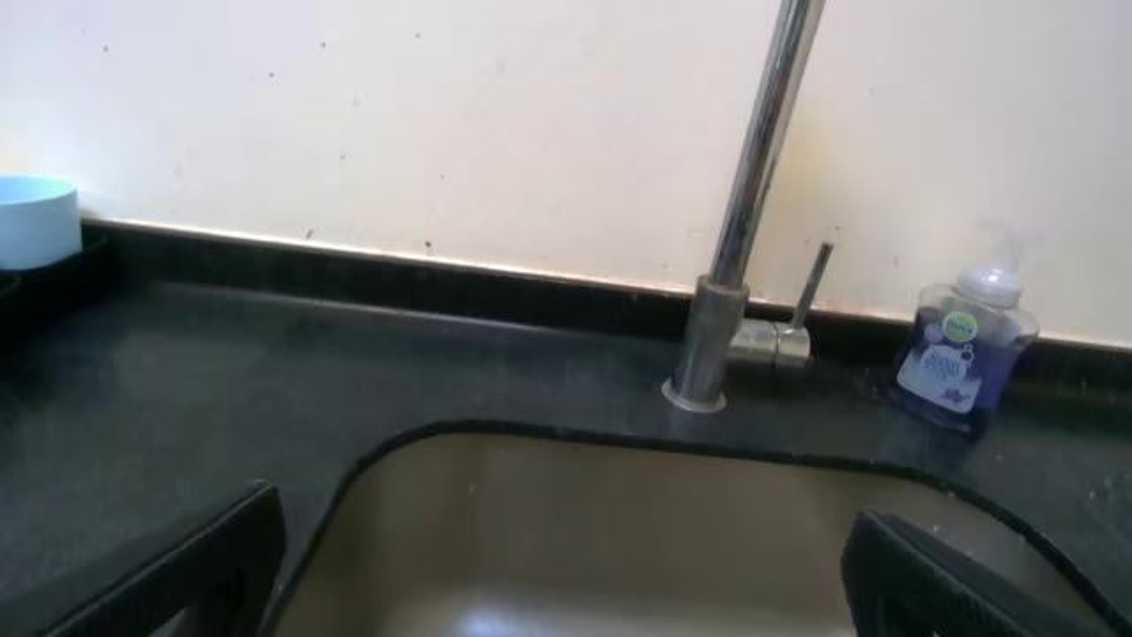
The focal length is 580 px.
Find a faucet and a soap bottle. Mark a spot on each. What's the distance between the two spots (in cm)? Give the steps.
Faucet: at (726, 337), depth ≈ 39.8 cm
Soap bottle: at (973, 335), depth ≈ 42.9 cm
Offset in the image plane ≈ 19.5 cm
Depth offset = 42.9 - 39.8 = 3.1 cm
Distance = sqrt(offset in the image plane^2 + depth offset^2) = sqrt(19.5^2 + 3.1^2) = 19.7 cm
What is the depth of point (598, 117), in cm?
45.0
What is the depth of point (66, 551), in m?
0.268
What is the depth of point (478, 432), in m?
0.375
